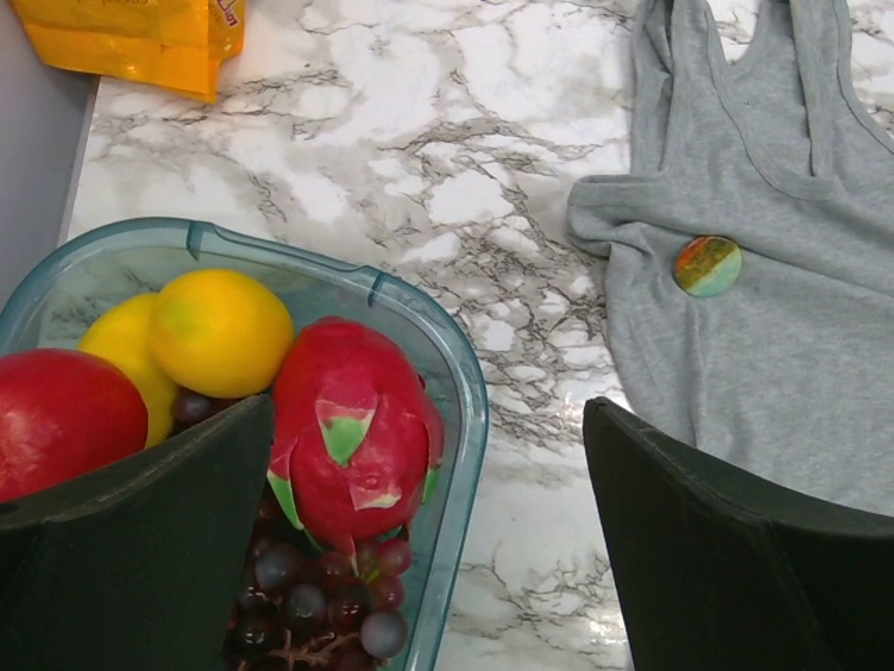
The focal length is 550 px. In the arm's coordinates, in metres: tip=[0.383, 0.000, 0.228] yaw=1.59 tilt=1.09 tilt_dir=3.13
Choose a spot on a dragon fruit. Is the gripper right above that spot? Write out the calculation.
Dragon fruit: pixel (358, 441)
Going straight down, the gripper lands at: (421, 435)
Error right in the image ≈ -0.030 m
Error up in the image ≈ -0.003 m
Image right, in the arm's axes = (cos(yaw), sin(yaw)) = (cos(1.59), sin(1.59)) = (-0.019, 1.000)
Image up, in the arm's axes = (-sin(yaw), cos(yaw)) = (-1.000, -0.019)
Move = error right × image right + error up × image up = -0.030 × (-0.019, 1.000) + (-0.003) × (-1.000, -0.019) = (0.004, -0.030) m
New position = tip + move = (0.383, 0.000) + (0.004, -0.030) = (0.387, -0.030) m
Length of the move = √(0.004² + (-0.030)²) = 0.030 m
Lined up (within 0.02 m)? 0.030 ≥ 0.02, so no
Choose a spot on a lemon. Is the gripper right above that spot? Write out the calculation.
Lemon: pixel (221, 332)
Going straight down, the gripper lands at: (421, 435)
Error right in the image ≈ -0.098 m
Error up in the image ≈ 0.048 m
Image right, in the arm's axes = (cos(yaw), sin(yaw)) = (cos(1.59), sin(1.59)) = (-0.019, 1.000)
Image up, in the arm's axes = (-sin(yaw), cos(yaw)) = (-1.000, -0.019)
Move = error right × image right + error up × image up = -0.098 × (-0.019, 1.000) + 0.048 × (-1.000, -0.019) = (-0.046, -0.099) m
New position = tip + move = (0.383, 0.000) + (-0.046, -0.099) = (0.337, -0.099) m
Length of the move = √((-0.046)² + (-0.099)²) = 0.109 m
Lined up (within 0.02 m)? 0.109 ≥ 0.02, so no
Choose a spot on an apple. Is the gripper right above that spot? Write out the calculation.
Apple: pixel (73, 415)
Going straight down, the gripper lands at: (421, 435)
Error right in the image ≈ -0.149 m
Error up in the image ≈ 0.006 m
Image right, in the arm's axes = (cos(yaw), sin(yaw)) = (cos(1.59), sin(1.59)) = (-0.019, 1.000)
Image up, in the arm's axes = (-sin(yaw), cos(yaw)) = (-1.000, -0.019)
Move = error right × image right + error up × image up = -0.149 × (-0.019, 1.000) + 0.006 × (-1.000, -0.019) = (-0.003, -0.149) m
New position = tip + move = (0.383, 0.000) + (-0.003, -0.149) = (0.380, -0.149) m
Length of the move = √((-0.003)² + (-0.149)²) = 0.149 m
Lined up (within 0.02 m)? 0.149 ≥ 0.02, so no
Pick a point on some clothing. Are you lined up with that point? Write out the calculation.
Clothing: pixel (759, 153)
Going straight down, the gripper lands at: (421, 435)
Error right in the image ≈ 0.246 m
Error up in the image ≈ 0.207 m
Image right, in the arm's axes = (cos(yaw), sin(yaw)) = (cos(1.59), sin(1.59)) = (-0.019, 1.000)
Image up, in the arm's axes = (-sin(yaw), cos(yaw)) = (-1.000, -0.019)
Move = error right × image right + error up × image up = 0.246 × (-0.019, 1.000) + 0.207 × (-1.000, -0.019) = (-0.212, 0.242) m
New position = tip + move = (0.383, 0.000) + (-0.212, 0.242) = (0.171, 0.242) m
Length of the move = √((-0.212)² + 0.242²) = 0.322 m
Lined up (within 0.02 m)? 0.322 ≥ 0.02, so no
